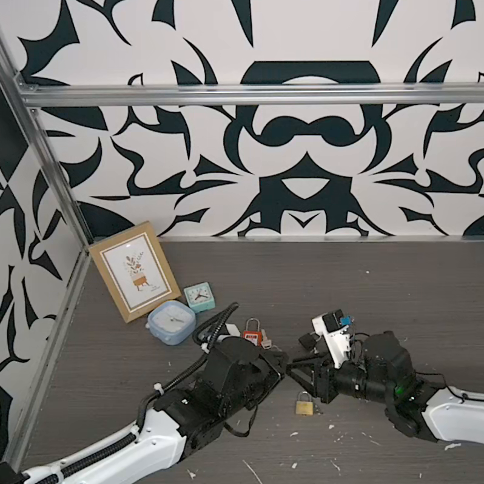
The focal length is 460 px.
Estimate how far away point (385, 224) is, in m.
1.262
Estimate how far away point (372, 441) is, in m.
0.897
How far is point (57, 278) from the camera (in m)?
1.155
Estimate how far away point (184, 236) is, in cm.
127.8
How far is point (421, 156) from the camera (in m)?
1.104
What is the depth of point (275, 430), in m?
0.911
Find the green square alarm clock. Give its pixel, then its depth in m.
(200, 297), 1.091 m
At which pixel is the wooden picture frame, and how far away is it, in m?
(137, 274), 1.048 m
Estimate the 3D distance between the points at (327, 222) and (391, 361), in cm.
65.8
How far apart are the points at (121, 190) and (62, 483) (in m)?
0.849
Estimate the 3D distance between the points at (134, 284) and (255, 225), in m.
0.375
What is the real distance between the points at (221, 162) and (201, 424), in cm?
69.6
